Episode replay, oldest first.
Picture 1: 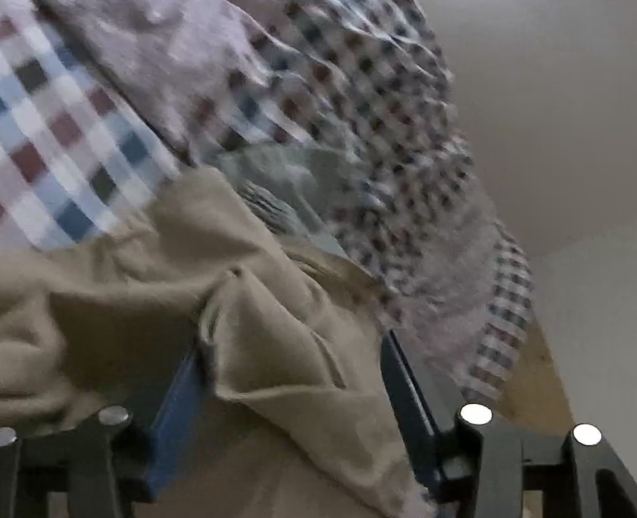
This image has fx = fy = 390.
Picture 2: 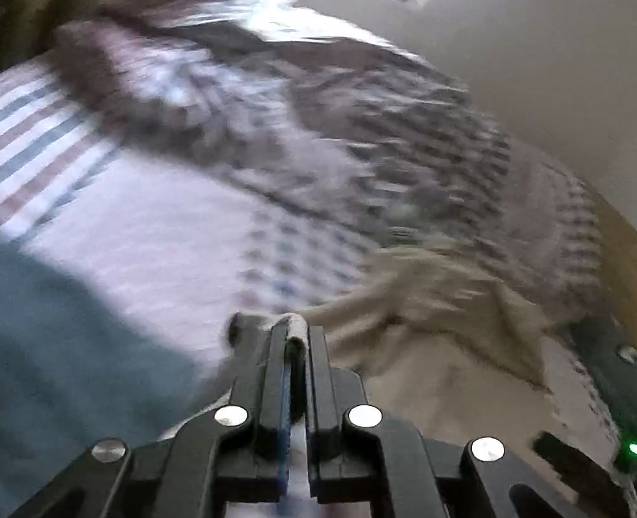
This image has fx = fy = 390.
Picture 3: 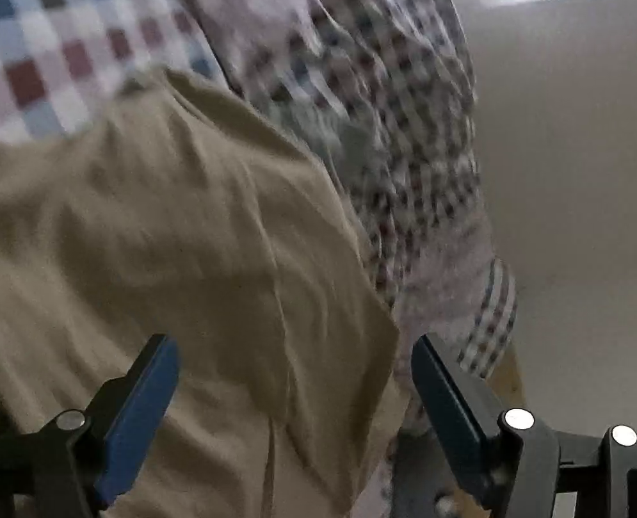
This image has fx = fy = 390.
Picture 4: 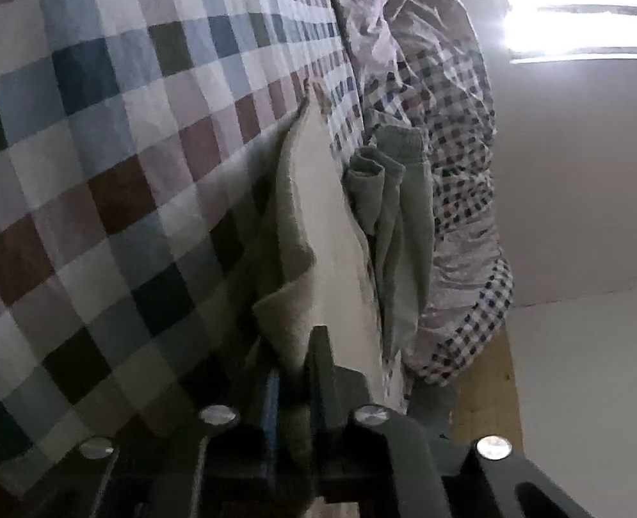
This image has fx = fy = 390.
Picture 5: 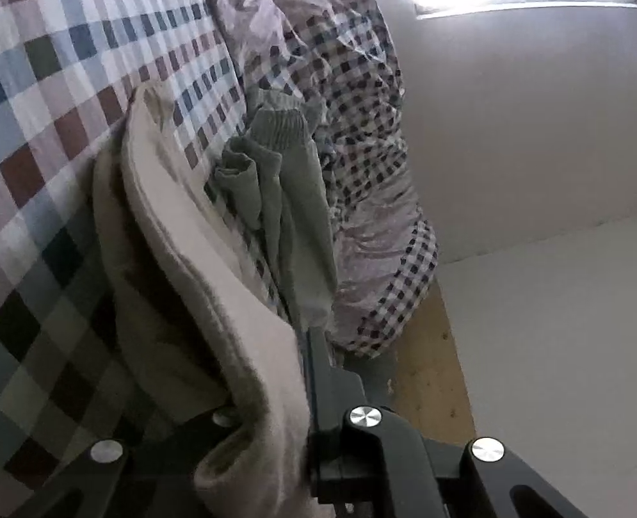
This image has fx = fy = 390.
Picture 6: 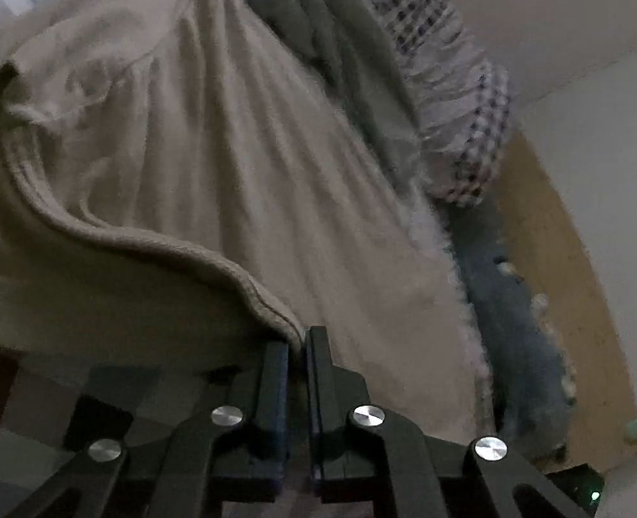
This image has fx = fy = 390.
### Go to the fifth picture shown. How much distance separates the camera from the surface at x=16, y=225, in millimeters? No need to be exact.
145

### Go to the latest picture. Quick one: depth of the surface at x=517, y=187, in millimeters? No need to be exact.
1354

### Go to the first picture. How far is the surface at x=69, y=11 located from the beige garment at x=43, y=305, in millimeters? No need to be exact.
241

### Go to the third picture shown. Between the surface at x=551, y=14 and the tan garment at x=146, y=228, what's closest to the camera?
tan garment at x=146, y=228

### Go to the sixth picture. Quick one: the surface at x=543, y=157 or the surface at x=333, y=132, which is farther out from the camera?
surface at x=543, y=157

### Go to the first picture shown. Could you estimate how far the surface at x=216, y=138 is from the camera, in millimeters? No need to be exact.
357

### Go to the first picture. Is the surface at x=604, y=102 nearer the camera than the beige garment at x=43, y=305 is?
no

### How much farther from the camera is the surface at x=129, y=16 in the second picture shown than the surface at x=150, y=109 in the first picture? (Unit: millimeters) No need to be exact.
454

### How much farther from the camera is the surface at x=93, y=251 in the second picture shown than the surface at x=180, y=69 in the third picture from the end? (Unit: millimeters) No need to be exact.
220

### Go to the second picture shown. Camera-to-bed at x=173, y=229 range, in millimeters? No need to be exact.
487

